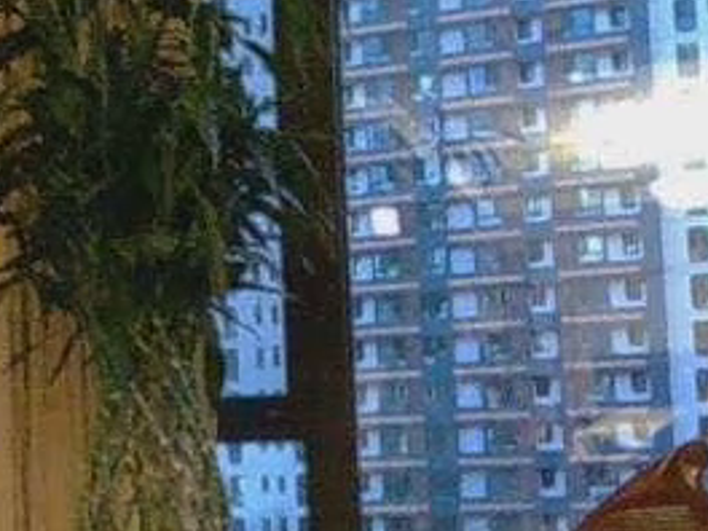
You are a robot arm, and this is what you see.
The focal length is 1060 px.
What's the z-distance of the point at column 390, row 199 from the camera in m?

Around 2.48 meters.

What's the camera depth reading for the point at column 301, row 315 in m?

Around 2.50 meters.

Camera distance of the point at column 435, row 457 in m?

Around 2.41 meters.

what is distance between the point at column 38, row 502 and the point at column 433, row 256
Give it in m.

Around 1.01 meters.

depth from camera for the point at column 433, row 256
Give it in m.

Around 2.44 meters.

